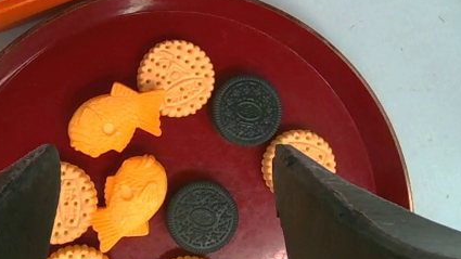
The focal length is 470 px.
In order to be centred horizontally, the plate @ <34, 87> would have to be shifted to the right.
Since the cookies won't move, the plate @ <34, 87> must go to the right in the image to meet it.
